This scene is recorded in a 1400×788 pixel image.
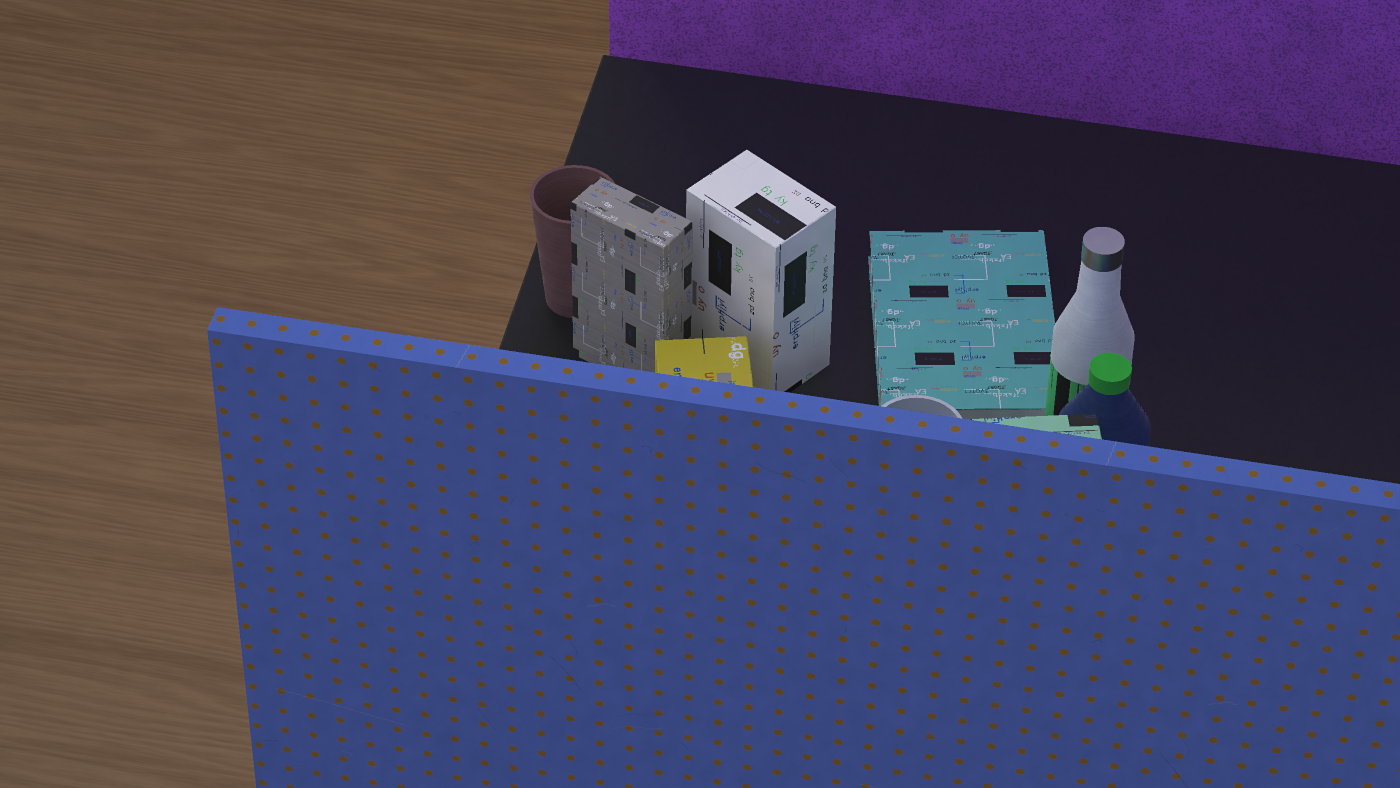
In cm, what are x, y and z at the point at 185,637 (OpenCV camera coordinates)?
(-53.0, 25.1, 408.0)

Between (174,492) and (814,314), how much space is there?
1376 mm

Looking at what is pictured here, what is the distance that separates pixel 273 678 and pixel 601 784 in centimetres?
21.6

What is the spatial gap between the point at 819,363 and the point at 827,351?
0.44 inches

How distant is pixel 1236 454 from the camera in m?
3.019

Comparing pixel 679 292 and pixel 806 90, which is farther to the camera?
pixel 806 90

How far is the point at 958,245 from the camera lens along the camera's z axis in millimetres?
3144

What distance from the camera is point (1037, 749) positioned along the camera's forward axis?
2383mm

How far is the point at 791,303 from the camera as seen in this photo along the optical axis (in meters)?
2.995

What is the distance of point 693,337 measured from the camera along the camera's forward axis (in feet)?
10.111

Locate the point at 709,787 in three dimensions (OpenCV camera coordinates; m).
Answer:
(0.006, 0.246, 2.470)

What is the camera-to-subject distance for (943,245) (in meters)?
3.144

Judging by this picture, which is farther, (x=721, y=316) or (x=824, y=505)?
(x=721, y=316)

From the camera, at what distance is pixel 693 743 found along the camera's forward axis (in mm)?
2444

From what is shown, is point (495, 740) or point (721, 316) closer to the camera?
point (495, 740)

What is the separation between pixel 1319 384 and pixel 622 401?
0.977 metres

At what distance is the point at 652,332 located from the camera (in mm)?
3013

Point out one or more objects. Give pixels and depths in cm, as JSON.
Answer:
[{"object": "book", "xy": [963, 319], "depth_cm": 308.2}]
